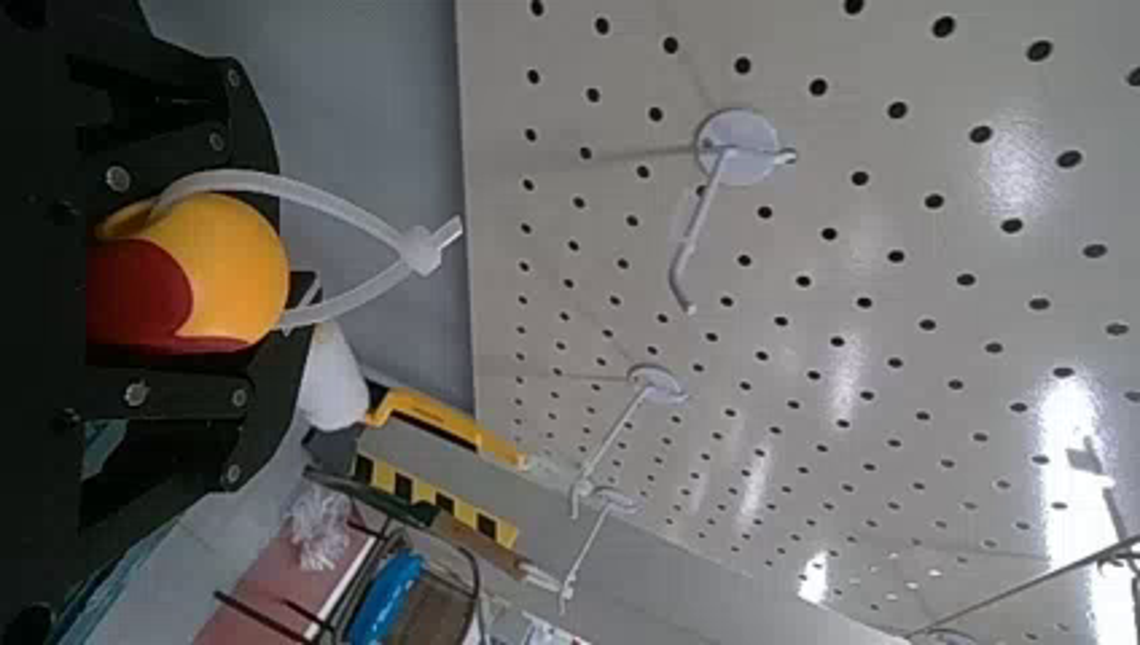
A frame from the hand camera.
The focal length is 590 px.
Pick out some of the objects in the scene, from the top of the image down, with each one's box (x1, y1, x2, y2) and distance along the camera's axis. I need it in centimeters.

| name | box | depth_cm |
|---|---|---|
| white metal hook | [667, 110, 799, 314] | 24.0 |
| white metal hook | [570, 366, 688, 519] | 37.0 |
| yellow handled tool | [363, 382, 524, 470] | 34.4 |
| white metal hook | [559, 486, 637, 615] | 50.6 |

